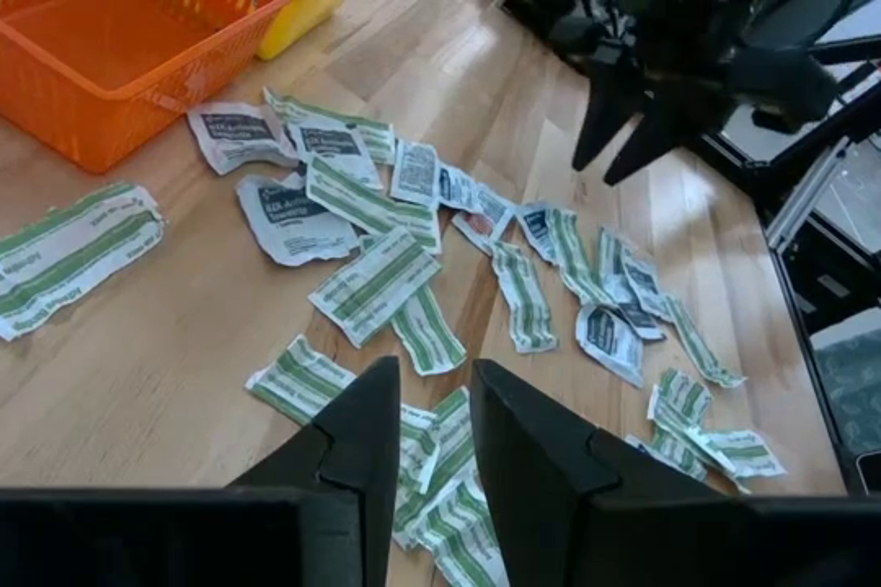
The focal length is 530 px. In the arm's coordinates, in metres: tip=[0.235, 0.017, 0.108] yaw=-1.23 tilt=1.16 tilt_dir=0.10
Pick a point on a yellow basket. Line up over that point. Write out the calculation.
Yellow basket: pixel (294, 26)
Where the gripper would land: (263, 542)
Gap right in the image: about -0.044 m (as if seen from straight overhead; perspective puts the point's pixel right of the landing spot)
Gap up in the image: about 0.292 m
Image right, in the arm's axes = (cos(yaw), sin(yaw)) = (cos(-1.23), sin(-1.23)) = (0.334, -0.942)
Image up, in the arm's axes = (-sin(yaw), cos(yaw)) = (0.942, 0.334)
Move = gap right * image right + gap up * image up = -0.044 * (0.334, -0.942) + 0.292 * (0.942, 0.334) = (0.260, 0.139) m
Goal = tip + move = (0.235, 0.017) + (0.260, 0.139) = (0.495, 0.156) m
Length of the move = sqrt(0.260^2 + 0.139^2) = 0.295 m
Lined up before the move (within 0.02 m)? 0.295 >= 0.02, so no
